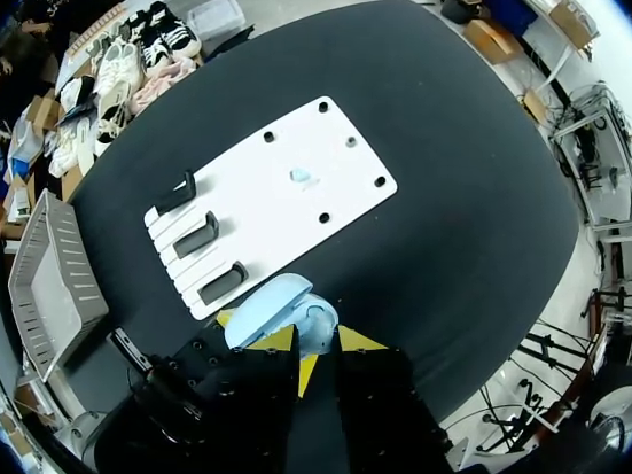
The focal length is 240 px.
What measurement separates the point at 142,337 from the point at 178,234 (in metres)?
0.17

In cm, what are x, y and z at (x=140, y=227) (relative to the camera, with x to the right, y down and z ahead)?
(-24.7, -1.3, 27.6)

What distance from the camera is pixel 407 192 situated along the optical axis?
29.0 cm

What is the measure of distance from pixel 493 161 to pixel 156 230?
0.51 metres

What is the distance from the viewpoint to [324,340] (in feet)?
0.35

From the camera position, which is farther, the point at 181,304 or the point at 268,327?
the point at 181,304

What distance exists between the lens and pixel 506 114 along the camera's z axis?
1.013 ft

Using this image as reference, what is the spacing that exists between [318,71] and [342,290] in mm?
310

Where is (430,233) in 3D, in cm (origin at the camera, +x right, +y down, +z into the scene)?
(14.8, -0.4, 28.8)

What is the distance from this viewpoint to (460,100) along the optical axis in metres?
0.30

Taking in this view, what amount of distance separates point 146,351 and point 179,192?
0.24m

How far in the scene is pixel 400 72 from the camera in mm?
303

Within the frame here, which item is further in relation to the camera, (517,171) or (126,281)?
(517,171)

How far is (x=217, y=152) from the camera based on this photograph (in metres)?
0.29

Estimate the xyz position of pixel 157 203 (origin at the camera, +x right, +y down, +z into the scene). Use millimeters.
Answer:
(-190, -40, 245)

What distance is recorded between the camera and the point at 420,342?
0.918 feet

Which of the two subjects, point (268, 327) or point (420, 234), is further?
point (420, 234)

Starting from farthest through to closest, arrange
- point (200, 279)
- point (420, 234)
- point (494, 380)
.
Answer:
point (494, 380), point (420, 234), point (200, 279)

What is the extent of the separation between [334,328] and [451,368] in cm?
29.7

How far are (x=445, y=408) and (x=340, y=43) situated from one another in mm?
618

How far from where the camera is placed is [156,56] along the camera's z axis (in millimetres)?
485

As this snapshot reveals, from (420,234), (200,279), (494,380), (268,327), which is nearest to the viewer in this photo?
(268,327)

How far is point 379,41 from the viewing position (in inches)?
12.10
